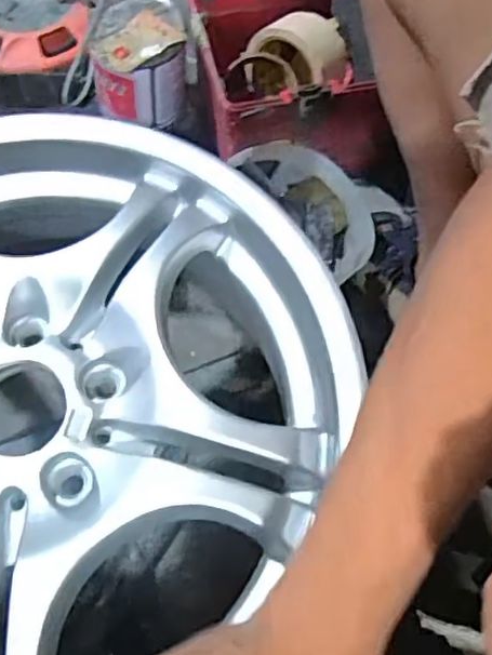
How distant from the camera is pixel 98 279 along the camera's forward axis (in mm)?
487

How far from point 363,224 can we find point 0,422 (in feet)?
1.307

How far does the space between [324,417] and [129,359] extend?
140mm

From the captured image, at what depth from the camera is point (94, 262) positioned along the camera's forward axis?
0.479 metres

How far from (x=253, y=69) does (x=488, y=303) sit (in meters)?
0.500

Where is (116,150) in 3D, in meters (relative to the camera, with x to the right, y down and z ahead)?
(-0.106, -0.144, 0.514)

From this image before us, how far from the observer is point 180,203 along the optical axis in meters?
0.528

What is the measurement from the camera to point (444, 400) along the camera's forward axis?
0.293 m

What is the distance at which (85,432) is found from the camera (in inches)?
17.60

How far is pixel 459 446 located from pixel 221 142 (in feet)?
1.560

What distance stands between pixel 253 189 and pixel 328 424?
179 millimetres

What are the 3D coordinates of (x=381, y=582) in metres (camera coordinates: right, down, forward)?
(0.056, 0.107, 0.307)

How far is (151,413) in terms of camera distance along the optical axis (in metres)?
0.441

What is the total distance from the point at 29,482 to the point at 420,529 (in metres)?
0.251

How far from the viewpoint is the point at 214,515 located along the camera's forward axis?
0.426 m

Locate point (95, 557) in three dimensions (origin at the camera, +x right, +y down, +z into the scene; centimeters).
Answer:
(-9.4, 13.7, 41.4)

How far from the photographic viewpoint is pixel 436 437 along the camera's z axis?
29.5 centimetres

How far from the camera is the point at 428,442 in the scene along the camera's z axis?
0.971ft
